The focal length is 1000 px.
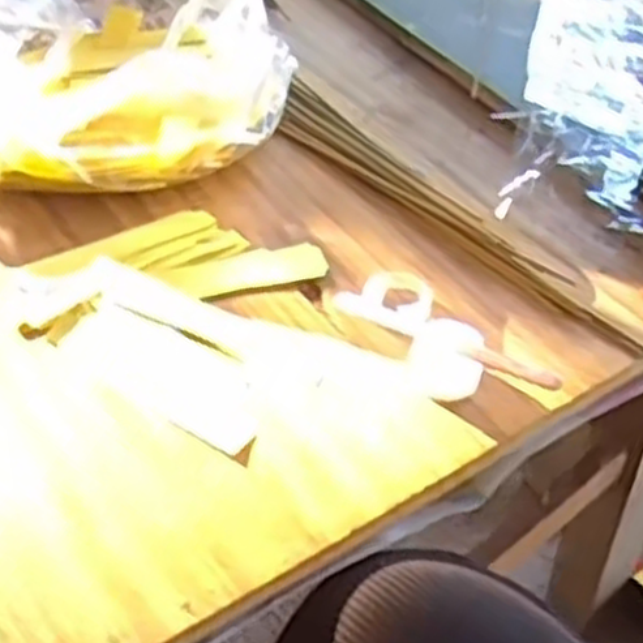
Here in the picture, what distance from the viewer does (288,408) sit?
51.0 centimetres

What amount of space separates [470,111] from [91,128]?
263 mm

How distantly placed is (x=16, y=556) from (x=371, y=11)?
1.663 ft

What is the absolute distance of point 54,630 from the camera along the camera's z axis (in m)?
0.43

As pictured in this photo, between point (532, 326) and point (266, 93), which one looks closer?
point (532, 326)

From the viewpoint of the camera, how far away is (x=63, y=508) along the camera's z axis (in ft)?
1.56

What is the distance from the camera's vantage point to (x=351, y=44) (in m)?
0.76

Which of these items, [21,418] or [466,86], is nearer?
[21,418]

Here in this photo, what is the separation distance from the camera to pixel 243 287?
0.57 metres

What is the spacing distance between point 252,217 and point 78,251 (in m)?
0.10

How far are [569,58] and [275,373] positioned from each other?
0.33 m

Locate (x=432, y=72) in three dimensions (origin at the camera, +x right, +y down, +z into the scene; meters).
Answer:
(0.082, -0.185, 0.732)

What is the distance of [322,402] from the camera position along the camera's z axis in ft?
1.69

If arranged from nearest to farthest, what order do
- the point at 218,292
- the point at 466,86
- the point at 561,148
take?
the point at 218,292, the point at 561,148, the point at 466,86

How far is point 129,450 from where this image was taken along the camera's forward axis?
19.65 inches

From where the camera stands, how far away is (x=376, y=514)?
1.554ft

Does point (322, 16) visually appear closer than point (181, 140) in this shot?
No

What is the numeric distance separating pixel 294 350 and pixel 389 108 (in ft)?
0.80

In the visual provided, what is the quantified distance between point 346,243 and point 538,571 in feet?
1.57

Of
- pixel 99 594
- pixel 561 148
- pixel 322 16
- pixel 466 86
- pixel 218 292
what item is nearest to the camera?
pixel 99 594

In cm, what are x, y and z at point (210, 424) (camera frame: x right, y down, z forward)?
(-5.5, 5.1, 50.7)

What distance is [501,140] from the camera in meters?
0.68

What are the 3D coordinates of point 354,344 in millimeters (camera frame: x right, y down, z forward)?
(18, 13, 546)
